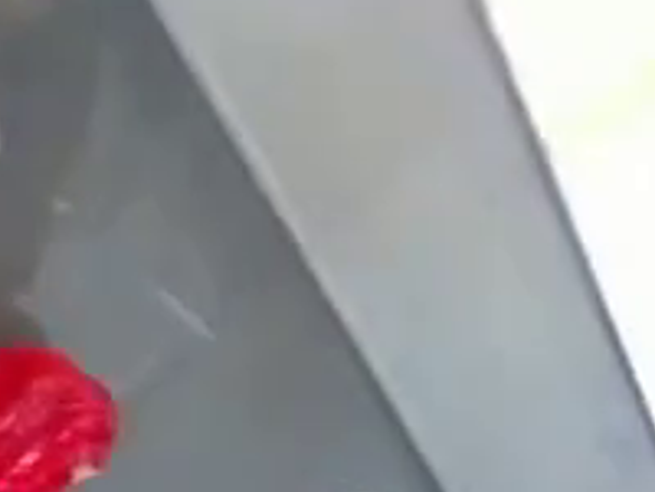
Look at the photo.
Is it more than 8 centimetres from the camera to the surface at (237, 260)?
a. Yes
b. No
a
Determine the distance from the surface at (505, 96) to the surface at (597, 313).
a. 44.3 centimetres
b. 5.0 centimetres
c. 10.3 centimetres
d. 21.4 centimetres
b
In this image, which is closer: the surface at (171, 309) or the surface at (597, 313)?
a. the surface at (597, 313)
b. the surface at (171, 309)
b
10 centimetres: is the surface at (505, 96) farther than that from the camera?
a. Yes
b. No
a
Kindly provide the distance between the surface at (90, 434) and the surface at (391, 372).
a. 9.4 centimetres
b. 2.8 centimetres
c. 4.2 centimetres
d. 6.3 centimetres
d
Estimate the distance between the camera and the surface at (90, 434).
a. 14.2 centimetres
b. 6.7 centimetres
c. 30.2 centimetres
a
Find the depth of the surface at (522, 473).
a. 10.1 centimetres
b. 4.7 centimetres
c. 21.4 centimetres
c
